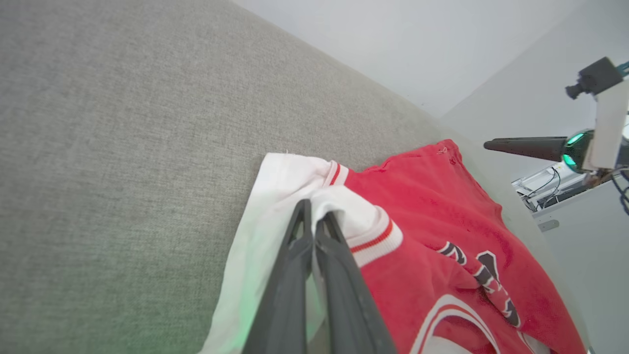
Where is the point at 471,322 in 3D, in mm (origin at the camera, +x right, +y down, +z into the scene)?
(133, 129, 198)

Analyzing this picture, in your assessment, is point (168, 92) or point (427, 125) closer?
point (168, 92)

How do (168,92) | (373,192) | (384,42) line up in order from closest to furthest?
(168,92), (373,192), (384,42)

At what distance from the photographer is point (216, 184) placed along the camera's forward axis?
0.15 m

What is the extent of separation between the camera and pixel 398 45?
1.824 feet

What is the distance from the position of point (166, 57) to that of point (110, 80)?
0.04 metres

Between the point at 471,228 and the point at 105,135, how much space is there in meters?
0.33

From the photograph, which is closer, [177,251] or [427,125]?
[177,251]

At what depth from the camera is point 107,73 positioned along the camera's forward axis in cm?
14.5

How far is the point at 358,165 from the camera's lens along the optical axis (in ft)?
0.73

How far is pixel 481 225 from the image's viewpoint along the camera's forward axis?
0.884ft

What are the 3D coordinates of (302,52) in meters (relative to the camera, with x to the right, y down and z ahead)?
(-0.012, -0.137, 0.285)

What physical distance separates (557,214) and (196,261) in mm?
1611

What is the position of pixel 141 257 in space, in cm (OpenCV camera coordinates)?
(-8.0, 4.1, 11.1)

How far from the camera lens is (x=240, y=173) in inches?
6.19

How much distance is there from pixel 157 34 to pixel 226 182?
135 mm

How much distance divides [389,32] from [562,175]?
1586 millimetres

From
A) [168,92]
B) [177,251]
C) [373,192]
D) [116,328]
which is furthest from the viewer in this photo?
[373,192]

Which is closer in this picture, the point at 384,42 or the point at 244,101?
the point at 244,101

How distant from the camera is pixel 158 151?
13.7cm

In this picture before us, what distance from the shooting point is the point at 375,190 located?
0.695ft

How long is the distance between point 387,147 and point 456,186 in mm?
112

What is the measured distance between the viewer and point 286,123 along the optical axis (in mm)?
204
